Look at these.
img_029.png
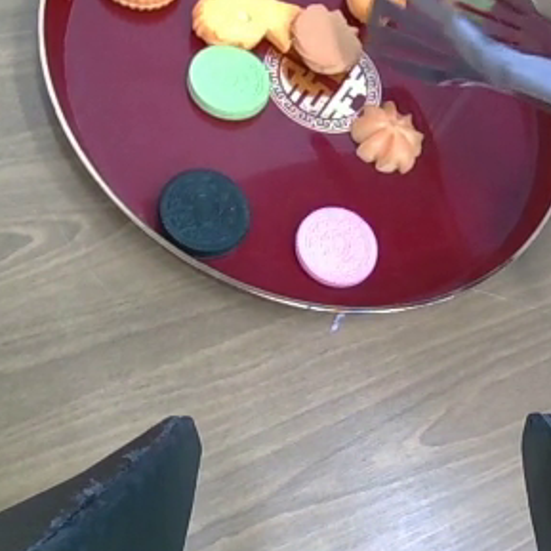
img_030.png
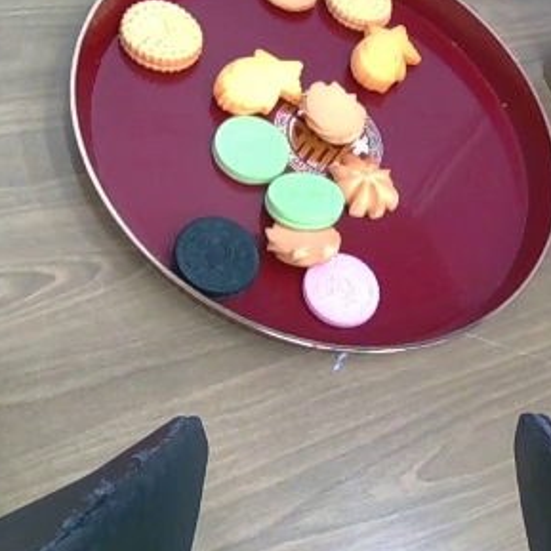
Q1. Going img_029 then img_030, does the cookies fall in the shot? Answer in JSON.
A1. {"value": "yes"}

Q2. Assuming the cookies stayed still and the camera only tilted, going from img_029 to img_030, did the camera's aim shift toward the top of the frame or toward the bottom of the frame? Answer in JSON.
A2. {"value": "toward the top of the frame"}

